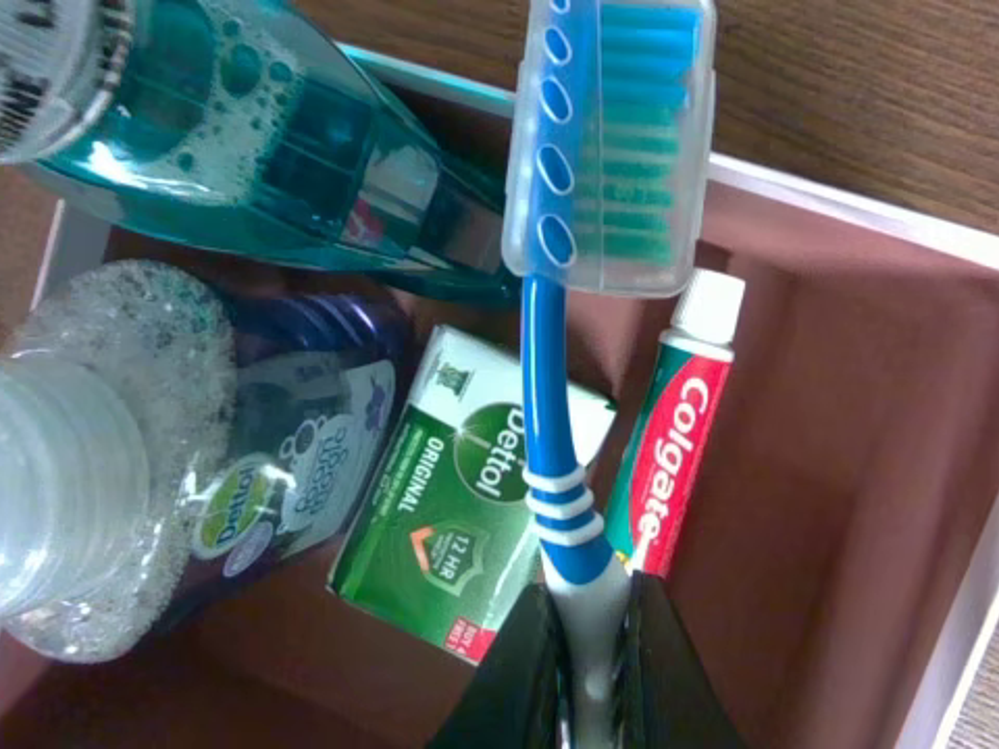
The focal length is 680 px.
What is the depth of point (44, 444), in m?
0.10
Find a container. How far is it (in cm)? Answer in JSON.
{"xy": [925, 342], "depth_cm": 19.2}
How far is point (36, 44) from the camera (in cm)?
6.6
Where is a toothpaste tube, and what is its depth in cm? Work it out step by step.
Position in the image: (660, 467)
Endpoints: (641, 410), (709, 431)
Size in pixels = sqrt((709 - 641)**2 + (431 - 410)**2) = 71 px
Real size ~ 1.9 cm
Distance = focal length * real size / size in pixels = 680 * 1.9 / 71 = 18.2 cm
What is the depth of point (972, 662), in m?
0.11
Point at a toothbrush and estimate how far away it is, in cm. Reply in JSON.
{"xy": [615, 102], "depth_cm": 8.0}
